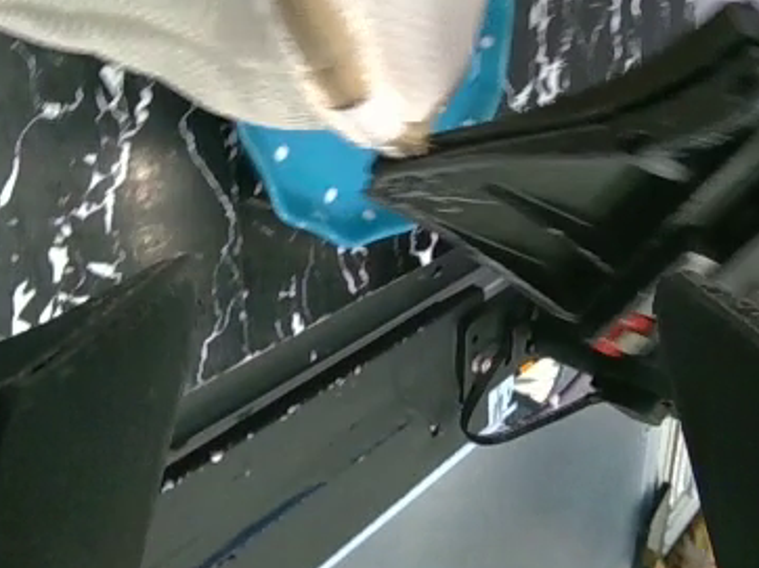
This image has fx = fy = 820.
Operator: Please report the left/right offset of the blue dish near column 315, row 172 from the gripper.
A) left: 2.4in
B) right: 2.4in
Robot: A
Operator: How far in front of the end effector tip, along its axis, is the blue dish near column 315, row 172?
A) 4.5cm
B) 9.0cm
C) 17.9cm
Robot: C
